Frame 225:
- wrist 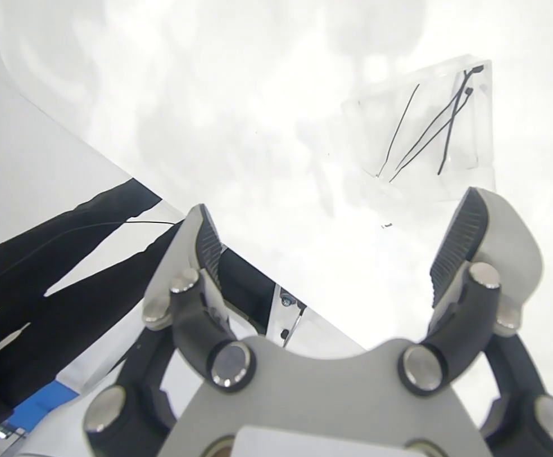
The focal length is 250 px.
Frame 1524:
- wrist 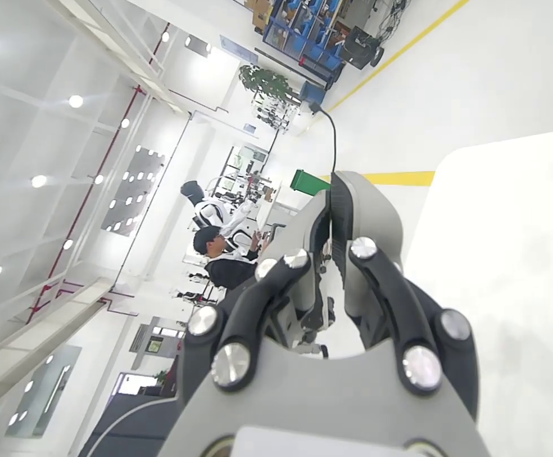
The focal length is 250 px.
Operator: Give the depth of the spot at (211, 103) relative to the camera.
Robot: ~6.621 m.
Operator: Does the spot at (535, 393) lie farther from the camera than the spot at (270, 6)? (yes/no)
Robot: No.
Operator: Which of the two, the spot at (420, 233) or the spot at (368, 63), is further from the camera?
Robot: The spot at (368, 63).
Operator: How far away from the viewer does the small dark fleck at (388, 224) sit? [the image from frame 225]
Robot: ~0.247 m.
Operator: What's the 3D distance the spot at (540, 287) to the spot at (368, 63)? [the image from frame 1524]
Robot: ~3.834 m.
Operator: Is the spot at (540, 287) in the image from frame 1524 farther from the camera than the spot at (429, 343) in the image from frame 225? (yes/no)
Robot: Yes.
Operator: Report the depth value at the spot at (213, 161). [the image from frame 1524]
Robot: ~7.024 m.
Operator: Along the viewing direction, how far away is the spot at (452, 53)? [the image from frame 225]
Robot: ~0.135 m.
